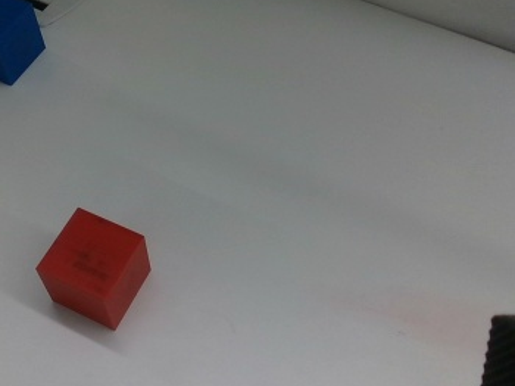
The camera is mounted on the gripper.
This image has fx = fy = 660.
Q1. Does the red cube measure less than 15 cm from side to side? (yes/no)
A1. Yes.

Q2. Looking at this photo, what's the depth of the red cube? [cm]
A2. Roughly 40.0 cm.

